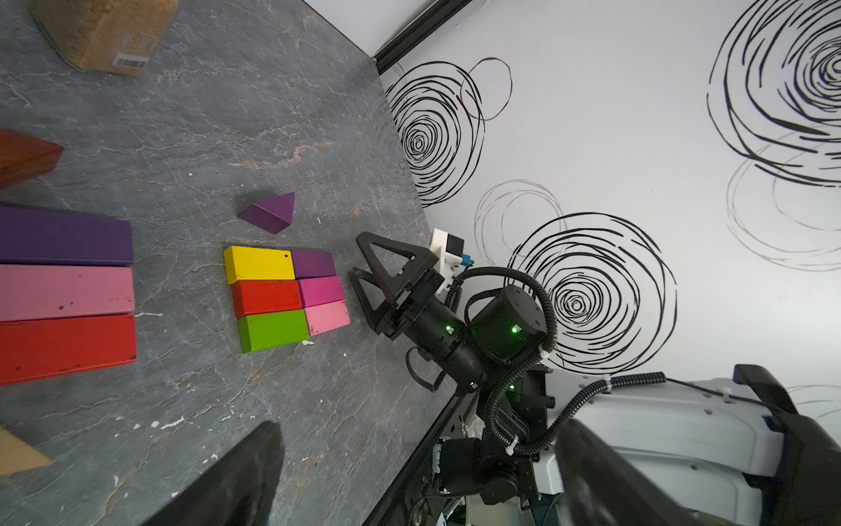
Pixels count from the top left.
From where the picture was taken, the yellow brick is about 10.8 inches away.
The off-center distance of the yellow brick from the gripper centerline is 6.1 inches to the left.
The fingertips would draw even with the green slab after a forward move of 6.1 inches.
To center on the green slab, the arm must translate left.
